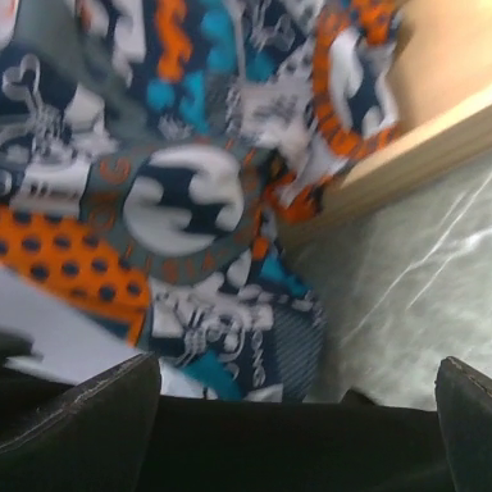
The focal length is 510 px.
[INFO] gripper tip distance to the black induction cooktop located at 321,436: Not in view.
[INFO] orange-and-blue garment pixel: 188,194
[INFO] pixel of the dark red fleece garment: Not found.
